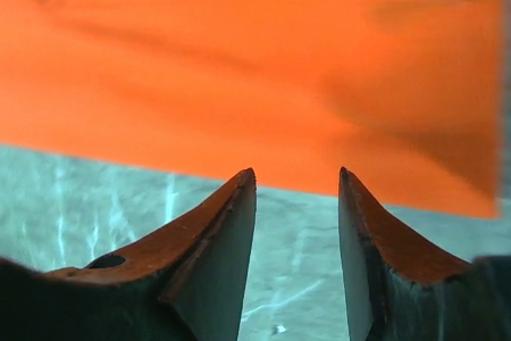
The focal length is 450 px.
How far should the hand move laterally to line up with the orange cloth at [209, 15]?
Roughly 3.4 cm left.
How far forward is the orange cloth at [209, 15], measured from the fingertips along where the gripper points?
The orange cloth at [209, 15] is 6.1 cm ahead.
